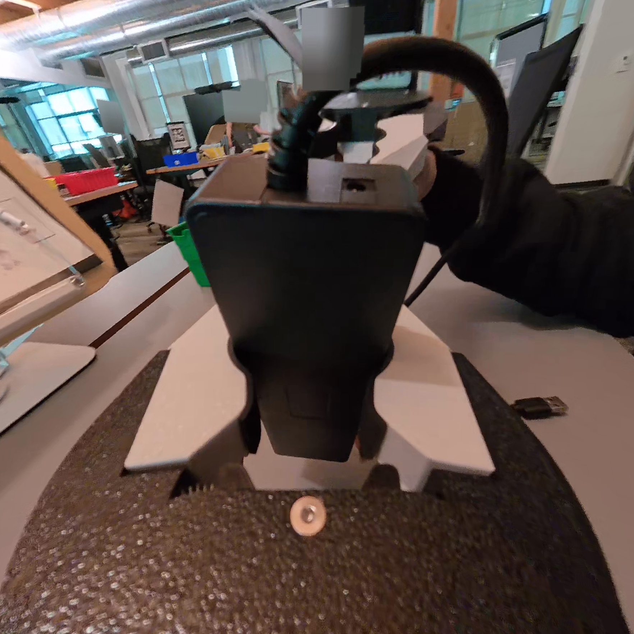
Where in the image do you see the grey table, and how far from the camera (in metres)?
(525, 345), 0.289 metres

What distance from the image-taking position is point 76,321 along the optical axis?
448mm

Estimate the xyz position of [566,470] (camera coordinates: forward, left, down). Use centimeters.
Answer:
(19.0, -16.0, 9.9)

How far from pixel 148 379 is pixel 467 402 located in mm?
87

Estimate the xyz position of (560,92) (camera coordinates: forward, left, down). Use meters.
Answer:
(3.905, -3.215, -2.966)

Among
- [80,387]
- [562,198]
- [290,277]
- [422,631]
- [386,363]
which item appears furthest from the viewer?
[80,387]

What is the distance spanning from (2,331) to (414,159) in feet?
1.092

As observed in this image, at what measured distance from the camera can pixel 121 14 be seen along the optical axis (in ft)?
14.834

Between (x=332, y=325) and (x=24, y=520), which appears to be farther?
(x=24, y=520)

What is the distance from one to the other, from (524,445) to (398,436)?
2.8 cm

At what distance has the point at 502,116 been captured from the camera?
6.8 cm

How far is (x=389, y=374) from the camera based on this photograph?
8.5 centimetres

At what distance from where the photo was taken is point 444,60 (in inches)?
2.08

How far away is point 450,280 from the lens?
1.365 ft

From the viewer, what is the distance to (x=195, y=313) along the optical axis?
423mm

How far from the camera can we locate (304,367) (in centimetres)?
9.0

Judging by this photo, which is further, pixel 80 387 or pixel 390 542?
pixel 80 387

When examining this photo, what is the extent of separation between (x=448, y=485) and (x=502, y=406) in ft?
0.096
